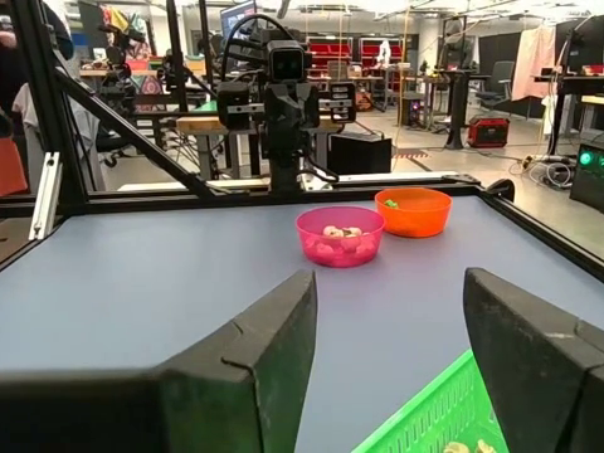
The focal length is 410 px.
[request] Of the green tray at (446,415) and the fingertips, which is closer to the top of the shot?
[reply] the fingertips
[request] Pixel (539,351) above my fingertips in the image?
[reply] no
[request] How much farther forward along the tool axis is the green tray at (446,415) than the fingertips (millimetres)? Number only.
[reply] 105
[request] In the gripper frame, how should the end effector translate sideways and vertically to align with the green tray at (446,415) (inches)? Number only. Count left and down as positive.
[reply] -2.0, 5.8
